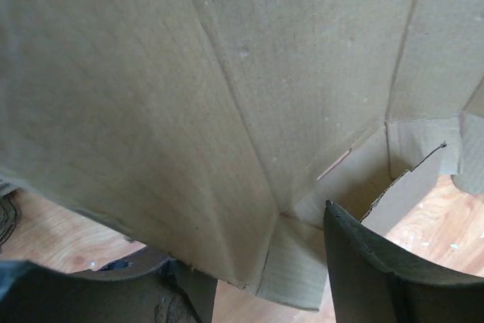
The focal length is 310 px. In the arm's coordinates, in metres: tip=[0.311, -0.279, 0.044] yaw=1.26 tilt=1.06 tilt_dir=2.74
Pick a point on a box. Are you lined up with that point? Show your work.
Box: at (294, 261)
Spot straight below the gripper: (273, 208)
Offset right in the picture ≈ 0.015 m
Offset up in the picture ≈ -0.029 m
Picture right, in the arm's axes = (cos(yaw), sin(yaw)) = (cos(1.26), sin(1.26)) = (0.306, 0.952)
Picture up, in the arm's axes = (-sin(yaw), cos(yaw)) = (-0.952, 0.306)
Move = offset right × picture right + offset up × picture up = 0.015 × (0.306, 0.952) + (-0.029) × (-0.952, 0.306) = (0.032, 0.005) m
New position = tip + move = (0.311, -0.279) + (0.032, 0.005) = (0.343, -0.274) m
Length of the move = √(0.032² + 0.005²) = 0.032 m
Lined up (within 0.02 m)? 0.032 ≥ 0.02, so no
